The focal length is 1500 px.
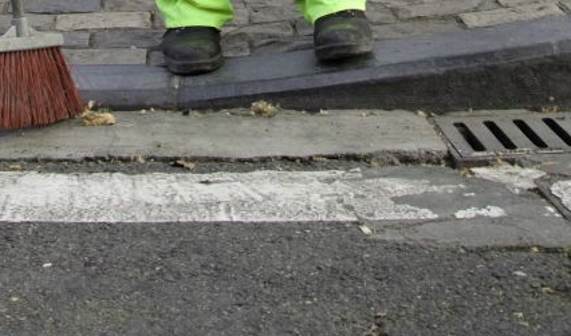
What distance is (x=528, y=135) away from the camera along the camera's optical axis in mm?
4094

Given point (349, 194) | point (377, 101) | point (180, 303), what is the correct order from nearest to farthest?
point (180, 303)
point (349, 194)
point (377, 101)

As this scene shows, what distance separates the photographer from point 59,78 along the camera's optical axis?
4.03 metres

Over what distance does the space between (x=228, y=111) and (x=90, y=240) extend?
103 centimetres

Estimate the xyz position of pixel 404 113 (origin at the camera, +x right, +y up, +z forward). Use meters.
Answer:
(0.33, 0.15, 4.25)

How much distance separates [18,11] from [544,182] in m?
1.46

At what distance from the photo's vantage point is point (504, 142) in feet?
13.2

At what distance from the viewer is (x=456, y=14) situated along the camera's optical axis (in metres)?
4.76

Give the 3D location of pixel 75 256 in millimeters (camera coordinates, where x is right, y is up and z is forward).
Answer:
(-447, -189, 3190)

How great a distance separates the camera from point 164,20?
476 centimetres

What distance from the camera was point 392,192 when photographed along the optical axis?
3.65 metres

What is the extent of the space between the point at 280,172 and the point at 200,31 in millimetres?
729

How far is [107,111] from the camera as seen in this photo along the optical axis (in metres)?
4.19

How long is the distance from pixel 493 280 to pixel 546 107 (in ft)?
4.30

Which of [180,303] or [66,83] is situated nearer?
[180,303]

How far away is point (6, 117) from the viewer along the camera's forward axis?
12.9ft

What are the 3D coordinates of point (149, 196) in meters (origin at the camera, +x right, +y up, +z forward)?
(-0.33, -0.07, 3.59)

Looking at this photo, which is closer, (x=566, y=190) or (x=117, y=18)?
(x=566, y=190)

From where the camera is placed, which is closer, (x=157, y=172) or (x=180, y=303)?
(x=180, y=303)

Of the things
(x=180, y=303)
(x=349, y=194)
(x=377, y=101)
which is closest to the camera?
(x=180, y=303)

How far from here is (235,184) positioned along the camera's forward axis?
3676 millimetres

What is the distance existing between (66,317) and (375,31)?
1984 mm

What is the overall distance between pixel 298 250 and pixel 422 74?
3.82 ft
